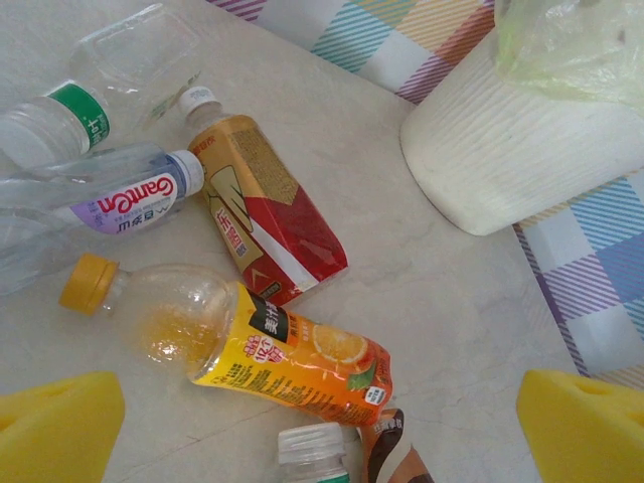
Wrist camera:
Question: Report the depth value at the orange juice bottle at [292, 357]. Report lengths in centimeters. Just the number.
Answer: 23.0

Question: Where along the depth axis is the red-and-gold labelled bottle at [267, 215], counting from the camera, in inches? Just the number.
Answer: 10.5

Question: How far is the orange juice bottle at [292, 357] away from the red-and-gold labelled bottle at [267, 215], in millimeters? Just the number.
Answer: 94

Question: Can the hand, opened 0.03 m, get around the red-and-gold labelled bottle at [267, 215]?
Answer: No.

